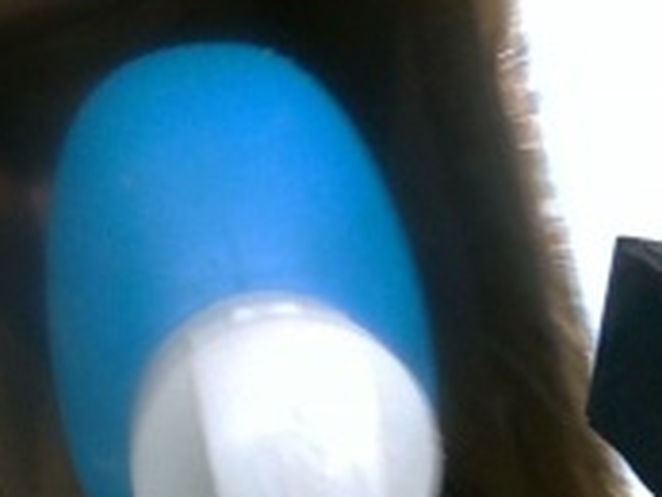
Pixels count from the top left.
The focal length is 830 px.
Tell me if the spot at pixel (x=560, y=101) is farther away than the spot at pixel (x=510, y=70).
yes
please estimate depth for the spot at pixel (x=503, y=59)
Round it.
The depth is 5 inches.
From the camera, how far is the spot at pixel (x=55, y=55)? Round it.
10 inches, roughly.
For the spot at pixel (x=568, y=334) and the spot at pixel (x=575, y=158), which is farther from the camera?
The farther one is the spot at pixel (x=575, y=158).
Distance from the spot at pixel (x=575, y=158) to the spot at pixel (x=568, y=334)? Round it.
They're about 7 inches apart.
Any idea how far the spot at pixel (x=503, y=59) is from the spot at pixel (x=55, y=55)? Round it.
Close to 7 inches.
